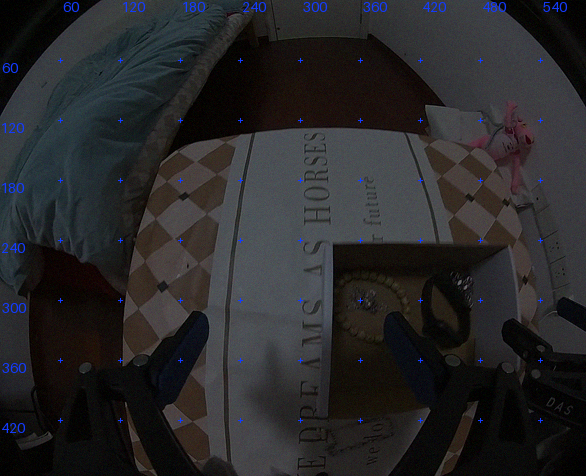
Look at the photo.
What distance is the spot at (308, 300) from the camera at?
The spot at (308, 300) sits about 21.0 cm away.

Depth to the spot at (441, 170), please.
It's 25.0 cm away.

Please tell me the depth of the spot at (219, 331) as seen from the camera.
Somewhere near 20.6 cm.

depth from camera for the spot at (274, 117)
95.3 cm from the camera.

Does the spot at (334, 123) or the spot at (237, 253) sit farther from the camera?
The spot at (334, 123) is farther.

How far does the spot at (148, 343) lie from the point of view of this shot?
Roughly 20.4 cm.

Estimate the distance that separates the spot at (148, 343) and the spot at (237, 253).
The distance is about 15.3 cm.

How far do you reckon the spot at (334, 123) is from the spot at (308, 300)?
Straight line: 95.0 cm.

